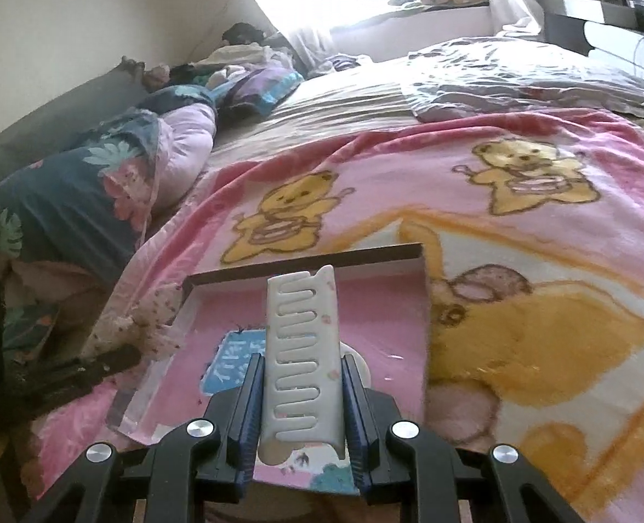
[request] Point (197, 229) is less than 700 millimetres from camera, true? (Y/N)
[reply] Y
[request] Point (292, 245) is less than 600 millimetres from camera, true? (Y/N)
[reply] Y
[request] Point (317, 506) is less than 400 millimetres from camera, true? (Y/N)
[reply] Y
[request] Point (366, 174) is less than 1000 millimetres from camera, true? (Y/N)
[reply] Y
